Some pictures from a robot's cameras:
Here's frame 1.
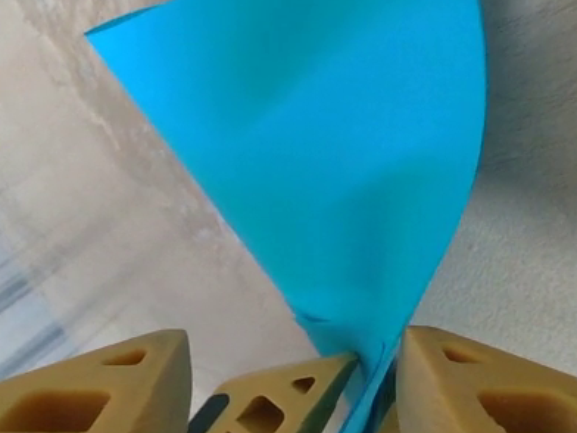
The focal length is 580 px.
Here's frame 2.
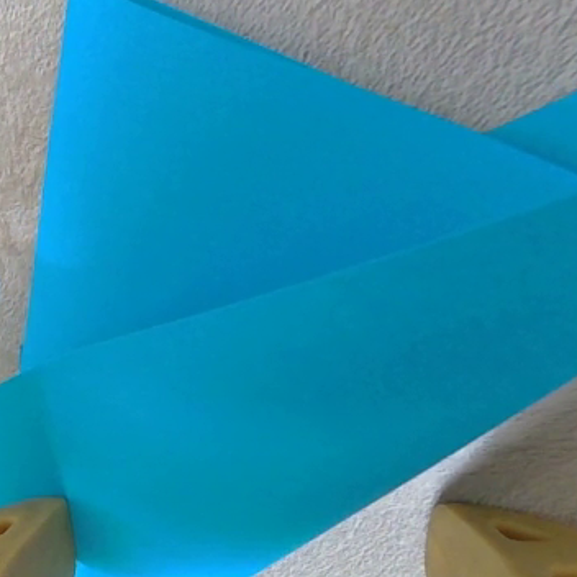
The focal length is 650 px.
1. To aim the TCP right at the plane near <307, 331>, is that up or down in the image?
I'd say up.
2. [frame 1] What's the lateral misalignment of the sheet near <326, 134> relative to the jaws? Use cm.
Should be 0.6 cm to the right.
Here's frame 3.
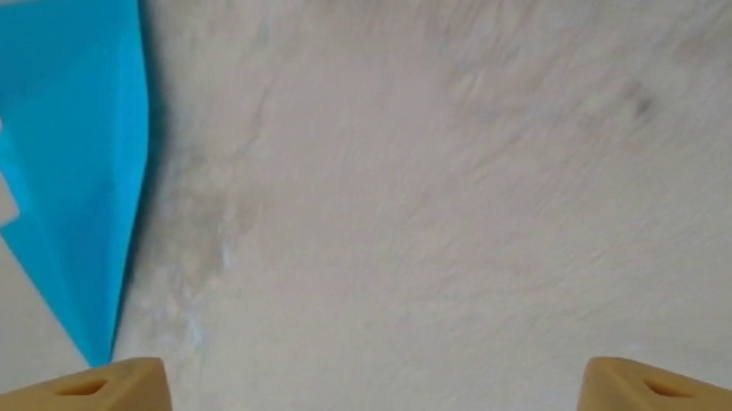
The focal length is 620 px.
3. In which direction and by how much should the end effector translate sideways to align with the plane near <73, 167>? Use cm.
About 15.1 cm to the left.
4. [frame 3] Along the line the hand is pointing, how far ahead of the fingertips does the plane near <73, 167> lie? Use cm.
Around 20.1 cm forward.
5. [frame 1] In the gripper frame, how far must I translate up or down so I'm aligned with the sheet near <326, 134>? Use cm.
A correction of 2.1 cm up.
